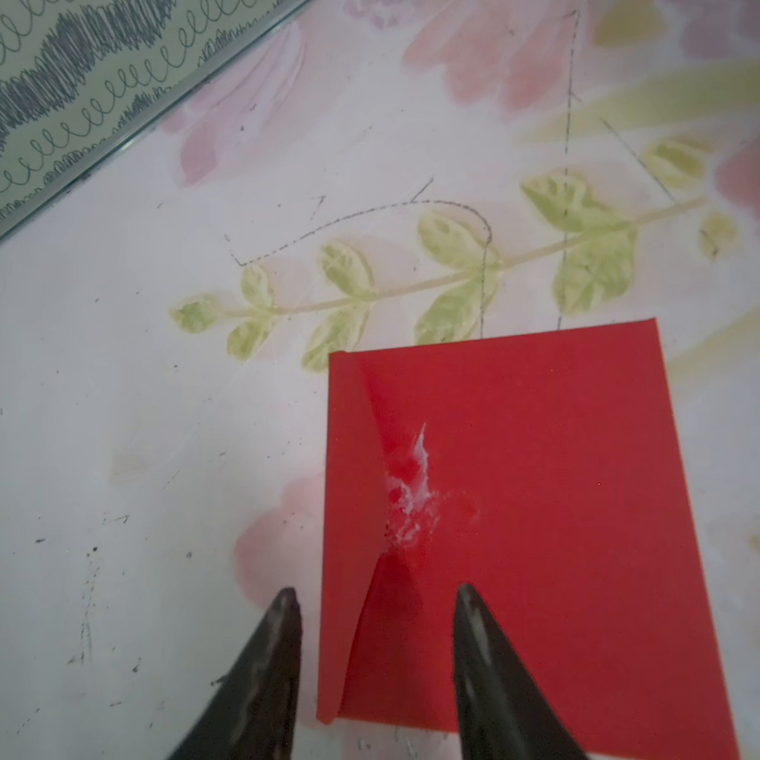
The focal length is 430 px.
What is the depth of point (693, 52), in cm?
15.4
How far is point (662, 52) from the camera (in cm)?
15.7
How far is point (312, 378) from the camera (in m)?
0.164
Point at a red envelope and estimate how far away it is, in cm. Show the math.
Pixel: (534, 527)
Endpoints: (322, 579), (696, 539)
Size in pixels = √((696 - 322)² + (579 - 539)²) = 376 px
Real size ≈ 11.0 cm
Distance from the camera = focal length · real size / size in pixels = 430 · 11.0 / 376 = 12.6 cm
